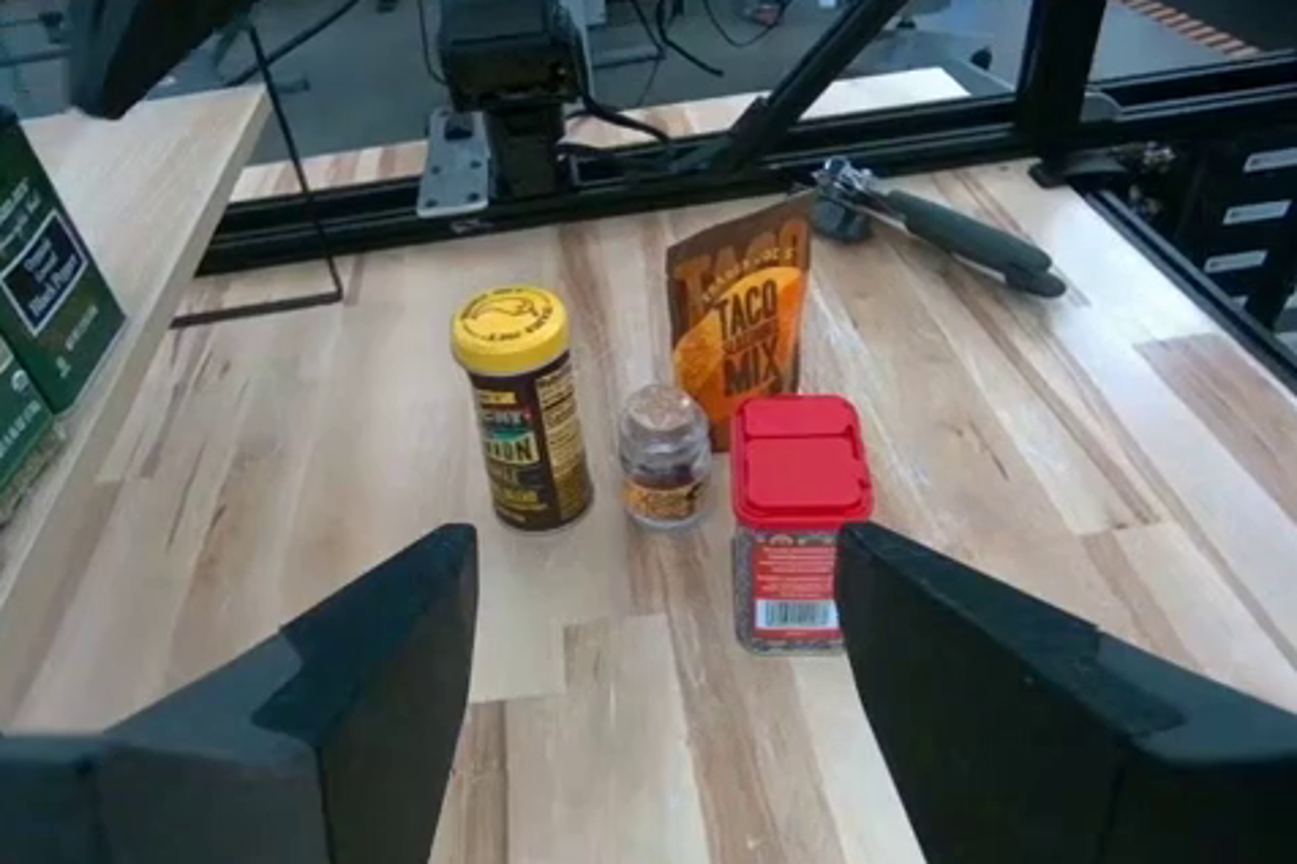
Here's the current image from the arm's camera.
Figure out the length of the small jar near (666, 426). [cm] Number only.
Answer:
6.5
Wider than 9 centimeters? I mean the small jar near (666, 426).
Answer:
No
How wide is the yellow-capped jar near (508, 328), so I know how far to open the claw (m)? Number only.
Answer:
0.043
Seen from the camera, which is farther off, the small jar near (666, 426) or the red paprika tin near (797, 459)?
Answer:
small jar
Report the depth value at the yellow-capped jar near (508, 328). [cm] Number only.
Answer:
35.4
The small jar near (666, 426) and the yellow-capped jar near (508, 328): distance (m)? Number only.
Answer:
0.079
